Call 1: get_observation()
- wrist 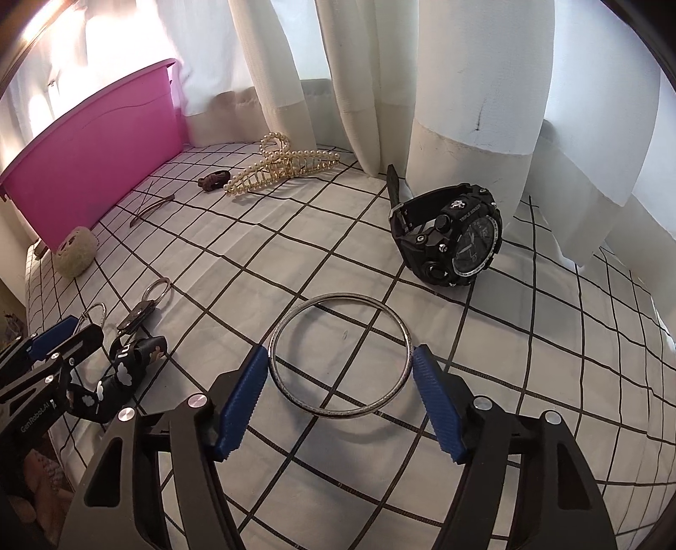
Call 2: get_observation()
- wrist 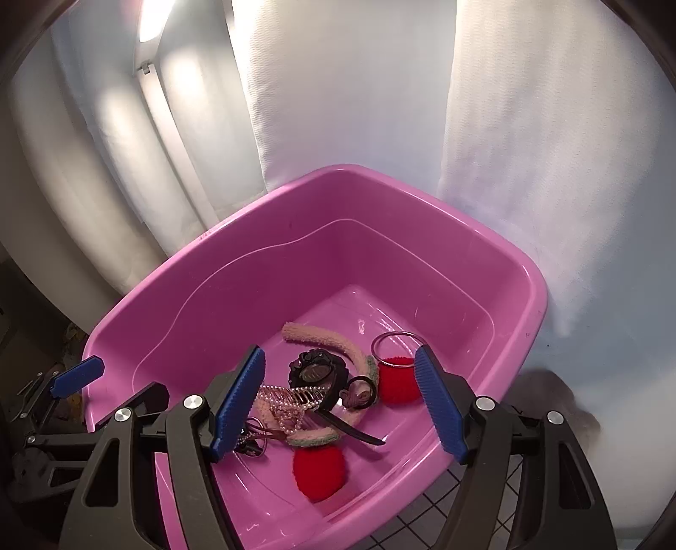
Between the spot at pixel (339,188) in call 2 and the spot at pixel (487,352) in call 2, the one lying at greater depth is the spot at pixel (339,188) in call 2.
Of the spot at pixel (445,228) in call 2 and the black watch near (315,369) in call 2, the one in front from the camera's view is the spot at pixel (445,228) in call 2.
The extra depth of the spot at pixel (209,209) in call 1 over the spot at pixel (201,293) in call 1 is 0.07 m.
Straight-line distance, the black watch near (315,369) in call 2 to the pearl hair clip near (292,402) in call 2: 0.05 m.
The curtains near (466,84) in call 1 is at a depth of 0.11 m.
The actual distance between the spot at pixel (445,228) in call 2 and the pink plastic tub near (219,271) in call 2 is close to 0.22 m.
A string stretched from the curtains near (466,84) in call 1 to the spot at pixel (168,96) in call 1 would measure 0.45 m.
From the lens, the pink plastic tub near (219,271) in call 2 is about 0.25 m away.
